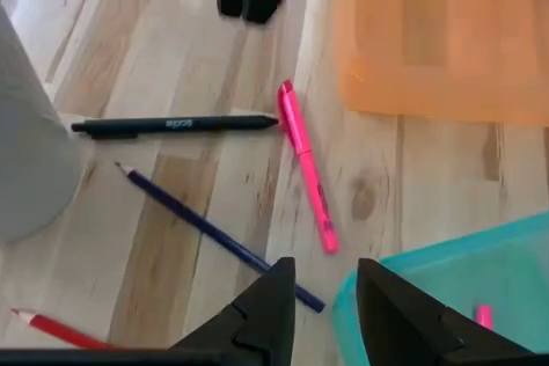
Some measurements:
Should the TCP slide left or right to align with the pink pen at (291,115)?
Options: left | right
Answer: left
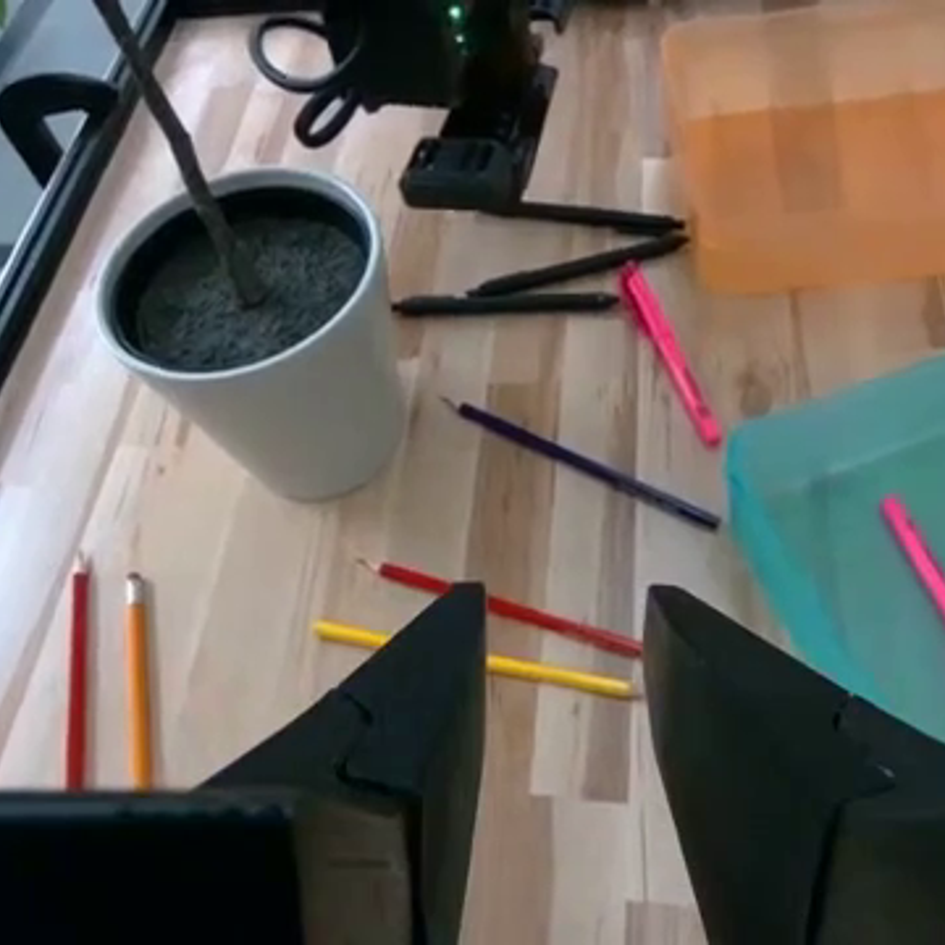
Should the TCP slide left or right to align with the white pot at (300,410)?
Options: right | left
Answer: left
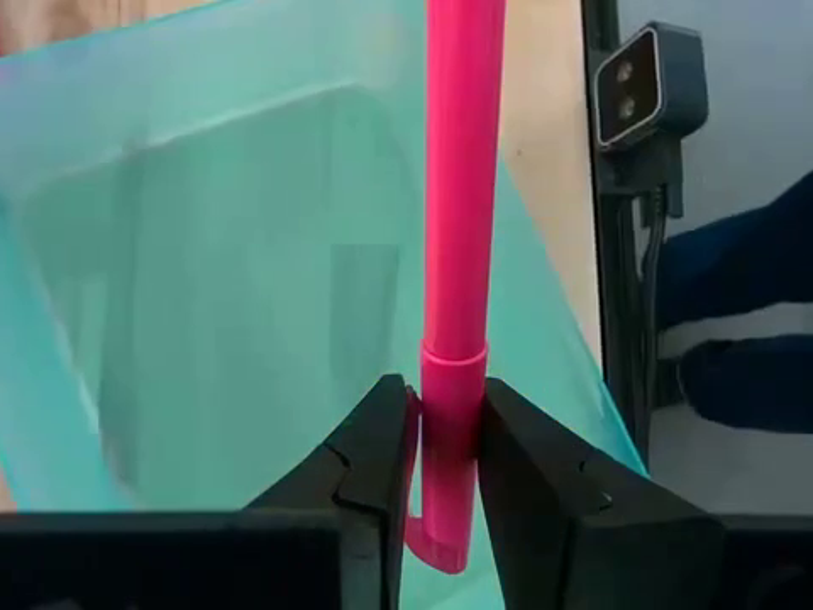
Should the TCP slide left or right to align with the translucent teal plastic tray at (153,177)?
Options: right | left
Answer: left
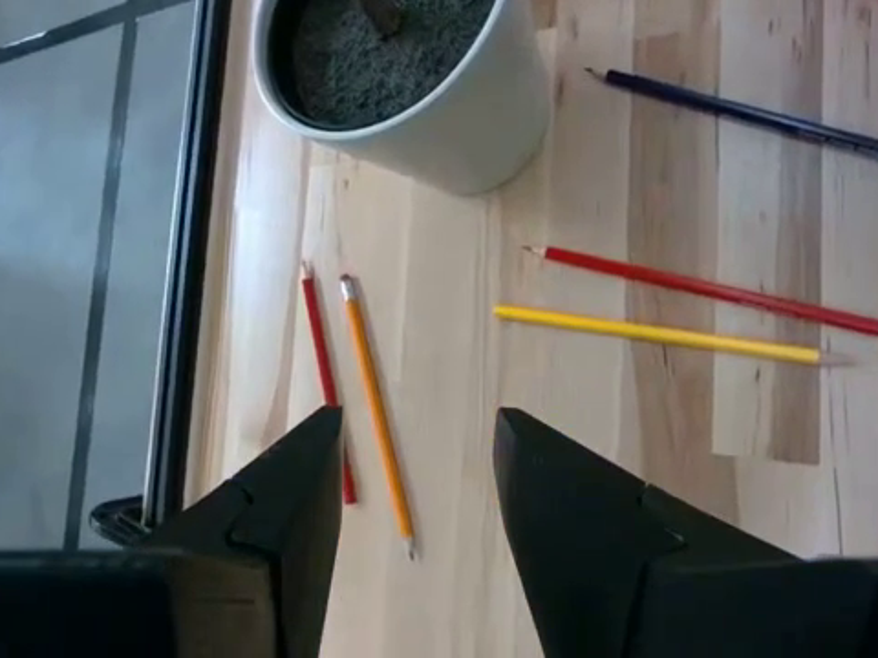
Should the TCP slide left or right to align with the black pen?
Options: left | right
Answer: right
